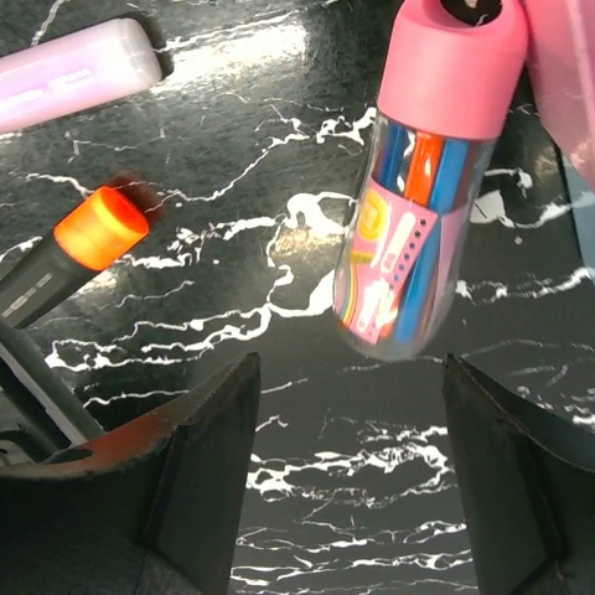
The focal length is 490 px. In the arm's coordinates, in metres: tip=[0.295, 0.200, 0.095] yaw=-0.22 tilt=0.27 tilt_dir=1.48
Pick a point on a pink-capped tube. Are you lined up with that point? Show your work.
Pink-capped tube: pixel (414, 211)
Going straight down, the gripper lands at: (354, 284)
Offset right in the image ≈ 0.021 m
Offset up in the image ≈ 0.032 m
Image right, in the arm's axes = (cos(yaw), sin(yaw)) = (cos(-0.22), sin(-0.22)) = (0.976, -0.218)
Image up, in the arm's axes = (-sin(yaw), cos(yaw)) = (0.218, 0.976)
Move = offset right × image right + offset up × image up = 0.021 × (0.976, -0.218) + 0.032 × (0.218, 0.976) = (0.027, 0.027) m
Target = tip + move = (0.295, 0.200) + (0.027, 0.027) = (0.322, 0.227) m
Distance to move = √(0.027² + 0.027²) = 0.038 m
Lined up (within 0.02 m)? 0.038 ≥ 0.02, so no
